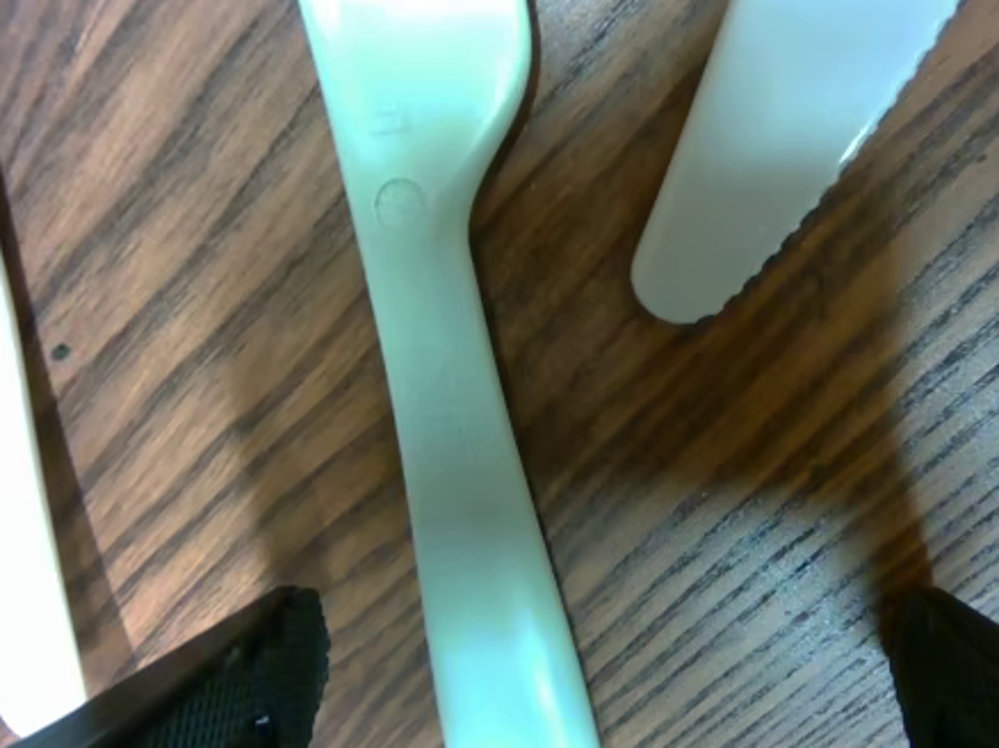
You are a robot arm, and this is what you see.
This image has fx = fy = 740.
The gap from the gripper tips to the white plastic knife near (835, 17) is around 8 centimeters.
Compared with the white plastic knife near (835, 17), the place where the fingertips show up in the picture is lower.
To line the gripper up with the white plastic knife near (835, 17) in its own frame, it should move 2 centimeters to the right and 7 centimeters up.
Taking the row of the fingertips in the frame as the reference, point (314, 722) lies below it.
